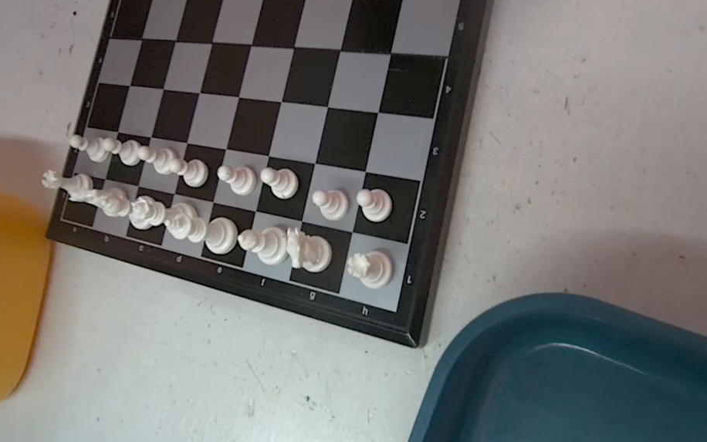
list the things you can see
A chessboard with white chess pieces, part of a dark teal tray or bin, and part of a yellow-orange object on a white surface.
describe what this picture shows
A chessboard seen at an angle from above on a white surface, with white pieces lined up in two rows along one side and parts of a teal container and a yellow-orange object at the edges.
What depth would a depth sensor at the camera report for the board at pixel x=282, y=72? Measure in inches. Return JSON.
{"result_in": 12.4}
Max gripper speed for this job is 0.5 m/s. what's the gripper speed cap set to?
0.5 m/s
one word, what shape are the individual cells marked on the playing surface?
Square
